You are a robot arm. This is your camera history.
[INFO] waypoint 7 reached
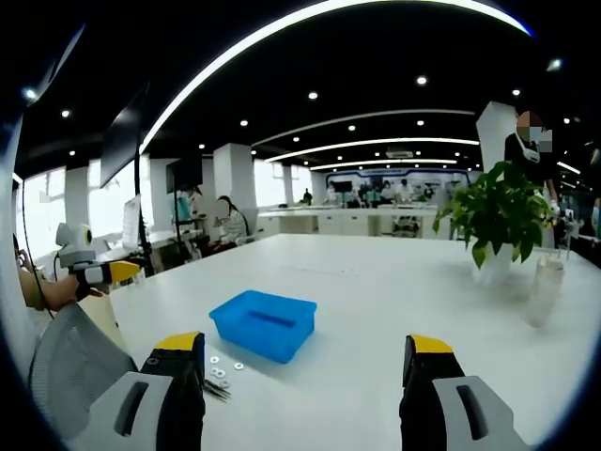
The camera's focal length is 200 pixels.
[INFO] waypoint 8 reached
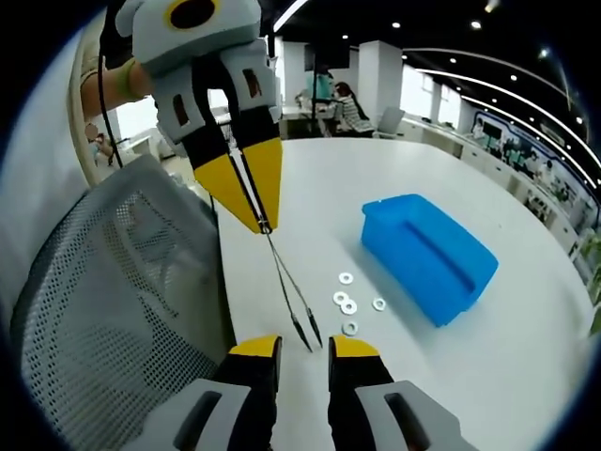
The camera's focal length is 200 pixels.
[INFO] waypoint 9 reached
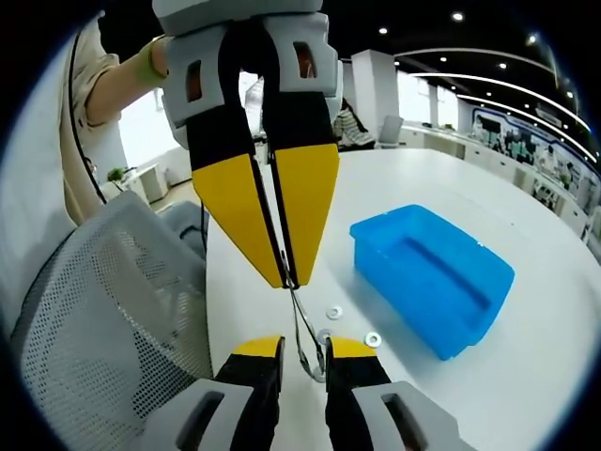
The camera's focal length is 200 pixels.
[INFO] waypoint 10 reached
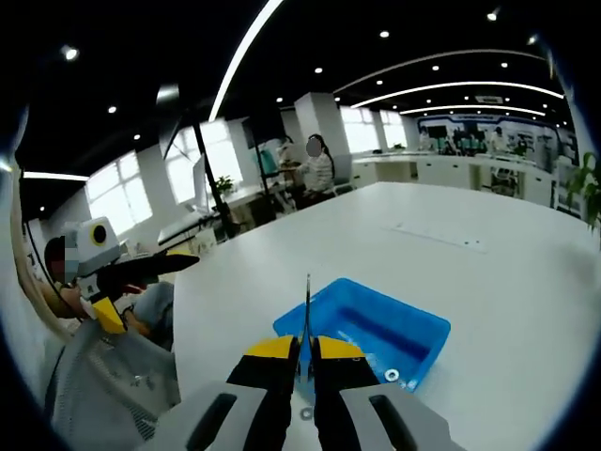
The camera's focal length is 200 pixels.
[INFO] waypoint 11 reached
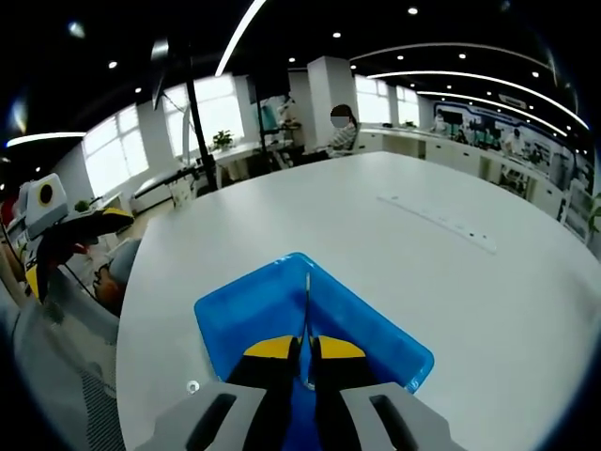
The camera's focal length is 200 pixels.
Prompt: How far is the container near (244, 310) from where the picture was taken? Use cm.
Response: 19 cm

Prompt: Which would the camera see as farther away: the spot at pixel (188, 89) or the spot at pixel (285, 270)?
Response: the spot at pixel (188, 89)

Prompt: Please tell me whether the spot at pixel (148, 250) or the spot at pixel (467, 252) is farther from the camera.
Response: the spot at pixel (148, 250)

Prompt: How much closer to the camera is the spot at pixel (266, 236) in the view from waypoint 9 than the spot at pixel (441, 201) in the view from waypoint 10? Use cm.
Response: 54 cm

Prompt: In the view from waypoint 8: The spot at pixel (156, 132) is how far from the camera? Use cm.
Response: 275 cm

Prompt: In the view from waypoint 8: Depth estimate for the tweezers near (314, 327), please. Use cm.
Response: 17 cm

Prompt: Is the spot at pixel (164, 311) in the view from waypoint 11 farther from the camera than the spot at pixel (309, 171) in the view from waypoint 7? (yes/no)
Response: no

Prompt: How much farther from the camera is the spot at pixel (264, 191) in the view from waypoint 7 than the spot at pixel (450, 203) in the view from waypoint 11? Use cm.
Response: 483 cm

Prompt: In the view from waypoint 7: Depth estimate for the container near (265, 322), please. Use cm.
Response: 37 cm

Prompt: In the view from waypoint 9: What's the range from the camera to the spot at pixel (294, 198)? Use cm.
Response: 6 cm

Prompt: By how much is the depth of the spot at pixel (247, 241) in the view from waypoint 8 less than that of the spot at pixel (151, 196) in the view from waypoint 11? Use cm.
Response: 290 cm

